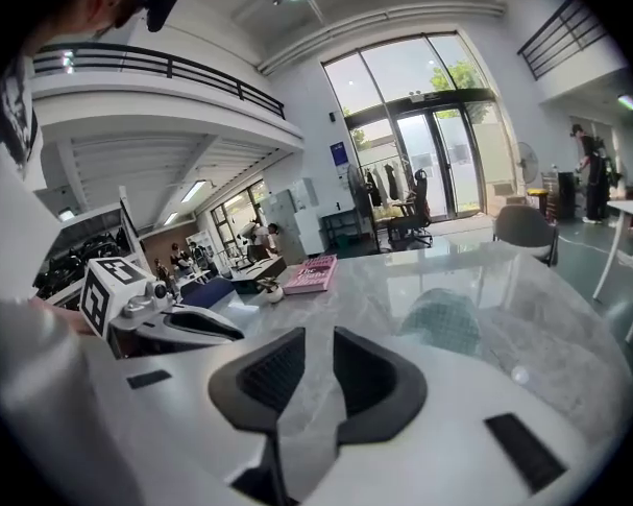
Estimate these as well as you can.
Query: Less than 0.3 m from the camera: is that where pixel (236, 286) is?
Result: no
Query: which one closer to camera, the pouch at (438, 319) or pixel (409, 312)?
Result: the pouch at (438, 319)
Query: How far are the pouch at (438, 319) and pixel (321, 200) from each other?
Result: approx. 3.45 m
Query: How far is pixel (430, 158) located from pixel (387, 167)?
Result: approx. 1.03 m
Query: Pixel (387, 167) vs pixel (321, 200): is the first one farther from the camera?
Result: no
